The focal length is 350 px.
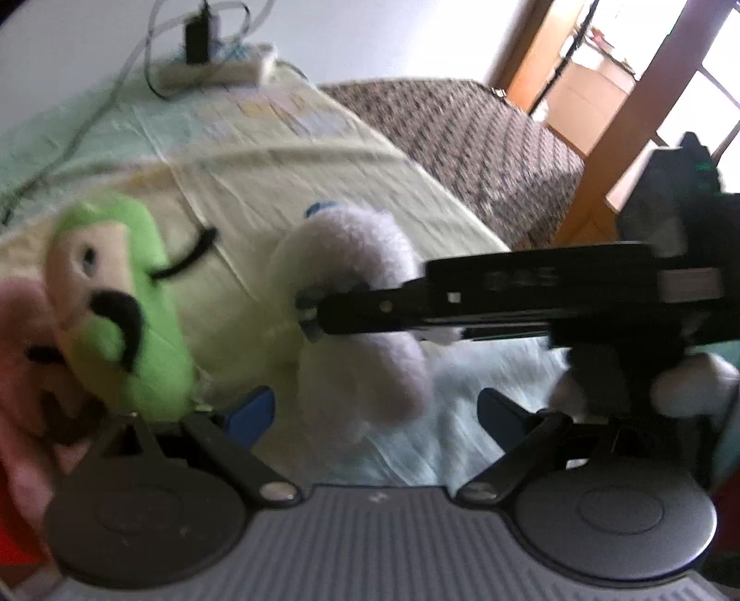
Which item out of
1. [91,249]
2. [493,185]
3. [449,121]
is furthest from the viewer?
[449,121]

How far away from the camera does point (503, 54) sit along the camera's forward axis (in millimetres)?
927

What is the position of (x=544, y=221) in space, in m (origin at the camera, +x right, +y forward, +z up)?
(0.480, 0.910, 0.255)

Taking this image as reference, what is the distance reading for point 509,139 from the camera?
2.455 ft

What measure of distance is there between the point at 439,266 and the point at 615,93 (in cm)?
238.7

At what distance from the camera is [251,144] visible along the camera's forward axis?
0.955 feet

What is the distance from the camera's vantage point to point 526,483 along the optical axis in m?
0.065

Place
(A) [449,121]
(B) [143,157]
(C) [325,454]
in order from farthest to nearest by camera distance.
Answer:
(A) [449,121] > (B) [143,157] > (C) [325,454]

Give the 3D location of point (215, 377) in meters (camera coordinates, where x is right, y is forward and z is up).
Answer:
(-0.096, 0.181, -0.040)

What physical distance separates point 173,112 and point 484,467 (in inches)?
18.42

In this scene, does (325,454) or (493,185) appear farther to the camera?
(493,185)

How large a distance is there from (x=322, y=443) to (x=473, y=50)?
115.5 centimetres

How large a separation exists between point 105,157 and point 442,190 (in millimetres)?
356

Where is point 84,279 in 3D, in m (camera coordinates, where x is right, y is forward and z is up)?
(-0.130, 0.110, 0.013)

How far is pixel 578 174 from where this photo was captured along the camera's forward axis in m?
0.829

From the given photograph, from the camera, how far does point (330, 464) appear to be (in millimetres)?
172

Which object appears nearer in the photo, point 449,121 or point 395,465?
point 395,465

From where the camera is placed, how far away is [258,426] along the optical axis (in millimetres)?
117

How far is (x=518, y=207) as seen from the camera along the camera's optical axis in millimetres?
698

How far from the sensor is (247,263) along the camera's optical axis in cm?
22.8

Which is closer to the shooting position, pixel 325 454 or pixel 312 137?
pixel 325 454

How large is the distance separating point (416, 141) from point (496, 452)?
1.928 ft

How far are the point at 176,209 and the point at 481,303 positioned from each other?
0.251 metres
